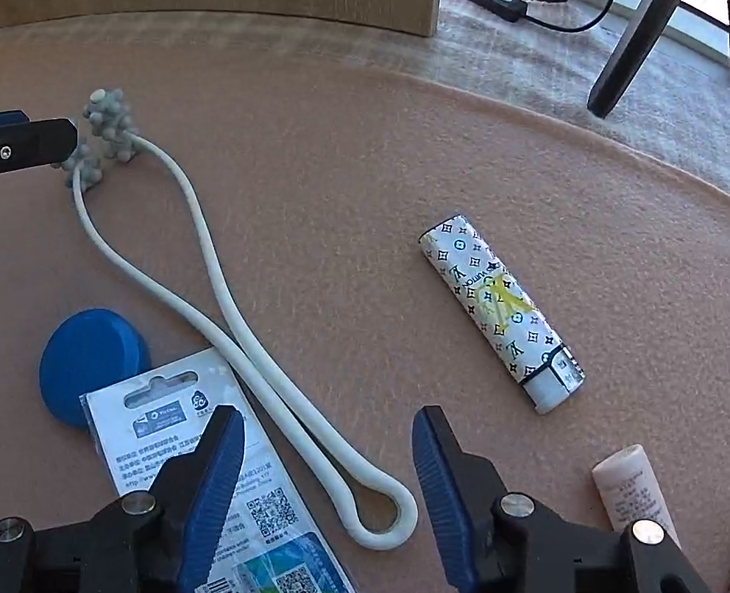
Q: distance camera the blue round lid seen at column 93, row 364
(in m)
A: About 0.153 m from the camera.
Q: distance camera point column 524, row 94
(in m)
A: About 0.229 m from the camera.
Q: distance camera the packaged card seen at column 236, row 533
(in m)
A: About 0.127 m from the camera.
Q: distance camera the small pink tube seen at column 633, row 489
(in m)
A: About 0.122 m from the camera.
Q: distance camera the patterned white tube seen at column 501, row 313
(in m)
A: About 0.160 m from the camera.
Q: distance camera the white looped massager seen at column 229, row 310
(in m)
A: About 0.166 m from the camera.
